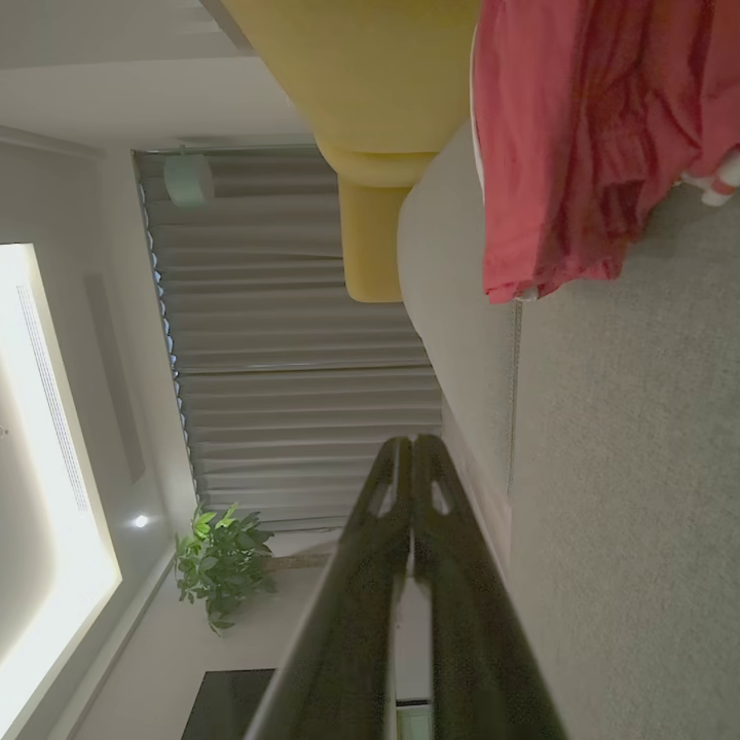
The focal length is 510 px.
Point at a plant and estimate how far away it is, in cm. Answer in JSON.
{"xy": [222, 553], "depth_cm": 341.0}
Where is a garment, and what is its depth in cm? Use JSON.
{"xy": [628, 94], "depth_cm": 15.7}
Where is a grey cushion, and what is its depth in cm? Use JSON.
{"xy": [469, 327], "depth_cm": 70.6}
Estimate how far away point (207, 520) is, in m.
3.585
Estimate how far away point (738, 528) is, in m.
0.159
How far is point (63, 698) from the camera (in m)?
2.890
